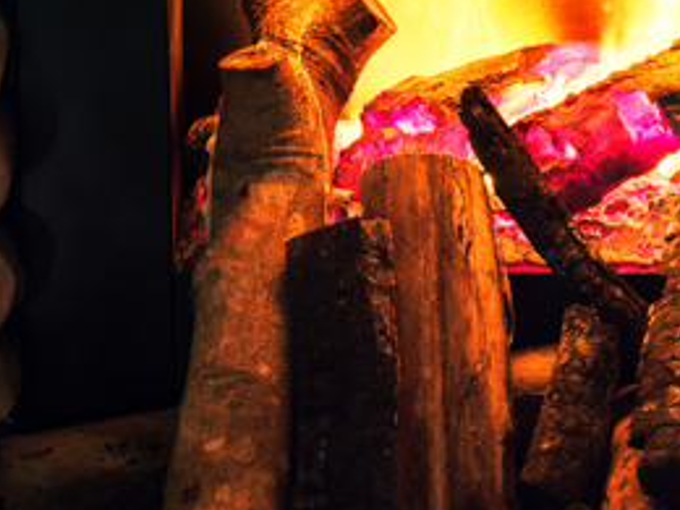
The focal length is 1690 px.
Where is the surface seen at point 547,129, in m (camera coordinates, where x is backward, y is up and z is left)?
(-2.46, 0.18, -0.29)

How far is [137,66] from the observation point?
2.31 m

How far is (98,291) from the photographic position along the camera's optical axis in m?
2.34

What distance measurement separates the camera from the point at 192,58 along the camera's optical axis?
2.67m

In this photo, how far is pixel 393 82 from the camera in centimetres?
279

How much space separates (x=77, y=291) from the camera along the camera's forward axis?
234 cm

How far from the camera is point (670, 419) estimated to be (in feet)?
6.58

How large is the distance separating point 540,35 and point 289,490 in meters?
1.07

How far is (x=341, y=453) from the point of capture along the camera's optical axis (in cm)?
195

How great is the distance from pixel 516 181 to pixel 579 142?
6.8 inches

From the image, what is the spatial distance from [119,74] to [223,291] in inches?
14.8

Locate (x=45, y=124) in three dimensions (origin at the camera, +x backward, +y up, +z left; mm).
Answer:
(-2305, 181, 406)

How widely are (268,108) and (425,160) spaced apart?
0.22 m

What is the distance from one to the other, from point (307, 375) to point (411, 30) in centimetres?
93

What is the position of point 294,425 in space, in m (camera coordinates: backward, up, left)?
(-2.04, -0.20, 0.06)

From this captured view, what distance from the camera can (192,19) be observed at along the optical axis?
2.67 meters

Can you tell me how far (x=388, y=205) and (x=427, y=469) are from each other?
1.21 ft

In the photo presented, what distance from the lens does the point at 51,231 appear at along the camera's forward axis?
7.63 ft
